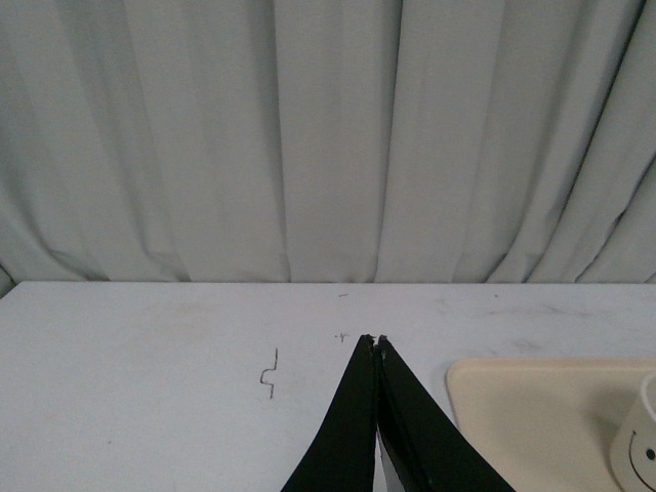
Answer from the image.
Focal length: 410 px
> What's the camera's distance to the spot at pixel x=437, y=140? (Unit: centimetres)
43.6
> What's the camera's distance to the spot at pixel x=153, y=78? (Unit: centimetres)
39.9
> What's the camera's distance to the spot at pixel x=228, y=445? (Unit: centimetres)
37.1
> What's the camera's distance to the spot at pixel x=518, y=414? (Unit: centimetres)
39.4
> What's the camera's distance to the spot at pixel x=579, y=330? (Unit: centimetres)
49.8
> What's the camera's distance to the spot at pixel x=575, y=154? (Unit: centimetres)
46.2
